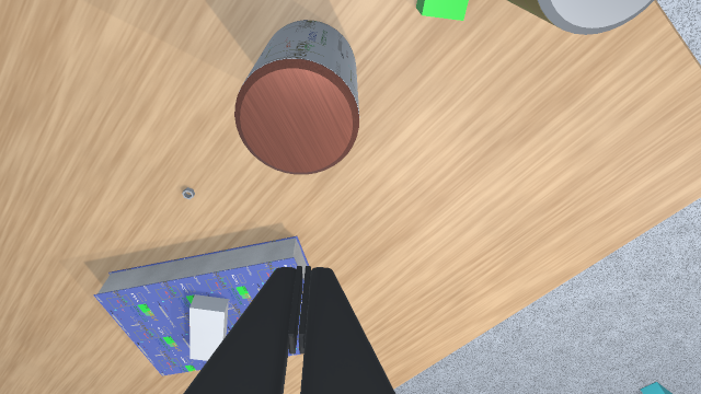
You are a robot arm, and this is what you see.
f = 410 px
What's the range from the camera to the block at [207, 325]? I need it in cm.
About 43.4 centimetres.
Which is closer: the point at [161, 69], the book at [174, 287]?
The closer one is the point at [161, 69].
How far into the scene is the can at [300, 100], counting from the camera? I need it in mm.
Looks like 235 millimetres.
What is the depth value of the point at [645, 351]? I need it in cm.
It's about 167.4 centimetres away.
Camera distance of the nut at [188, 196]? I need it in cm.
Somewhere near 40.1 centimetres.
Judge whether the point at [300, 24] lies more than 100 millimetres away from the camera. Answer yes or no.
yes
